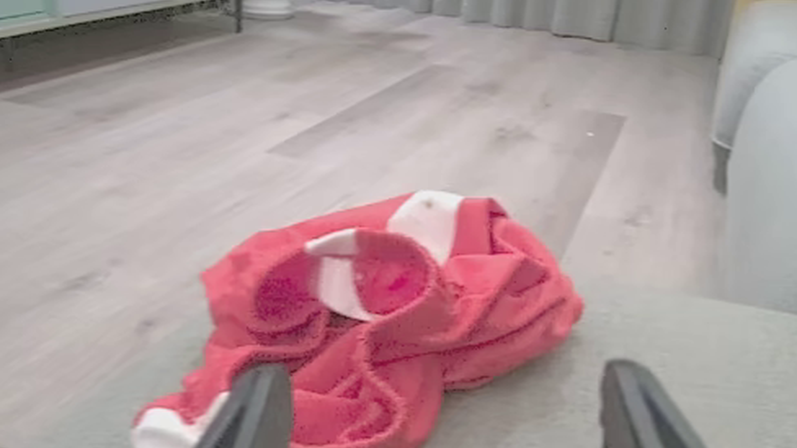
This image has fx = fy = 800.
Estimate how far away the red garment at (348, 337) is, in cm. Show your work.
True span ≈ 18.2 cm
Edge pixels: (154, 402), (557, 268)
Span in pixels = √((557 - 154)² + (402 - 268)²) = 425 px
Distance = focal length · true span / span in pixels = 800 · 18.2 / 425 = 34.3 cm
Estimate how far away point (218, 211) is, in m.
1.471
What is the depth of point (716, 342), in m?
0.428
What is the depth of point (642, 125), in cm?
233.8
